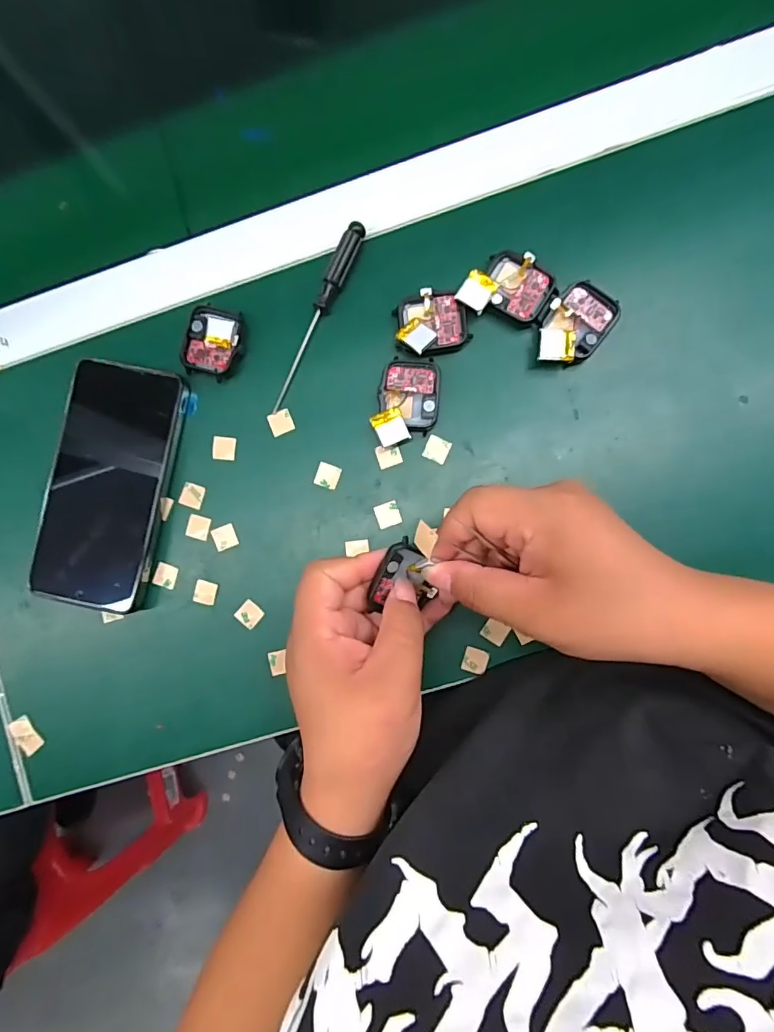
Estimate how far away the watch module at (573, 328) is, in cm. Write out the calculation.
Edges: (591, 284), (539, 362)
Physical size across the line of sight ≈ 5.9 cm
Size in pixels = sqrt((591 - 539)^2 + (362 - 284)^2) = 94 px
Focal length ≈ 480 px
Depth = focal length * physical size / size in pixels = 480 * 5.9 / 94 = 30.1 cm
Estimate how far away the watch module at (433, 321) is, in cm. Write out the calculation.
Edges: (395, 336), (470, 336)
Physical size across the line of sight ≈ 4.8 cm
Size in pixels = 470 - 395 = 75 px
Depth = focal length * physical size / size in pixels = 480 * 4.8 / 75 = 30.7 cm
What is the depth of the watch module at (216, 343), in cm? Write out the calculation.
Edges: (221, 310), (207, 375)
Physical size across the line of sight ≈ 4.4 cm
Size in pixels = sqrt((221 - 207)^2 + (375 - 310)^2) = 66 px
Depth = focal length * physical size / size in pixels = 480 * 4.4 / 66 = 32.0 cm
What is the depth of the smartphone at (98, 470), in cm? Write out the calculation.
Edges: (135, 366), (80, 607)
Physical size across the line of sight ≈ 16.8 cm
Size in pixels = sqrt((135 - 80)^2 + (607 - 366)^2) = 247 px
Depth = focal length * physical size / size in pixels = 480 * 16.8 / 247 = 32.6 cm
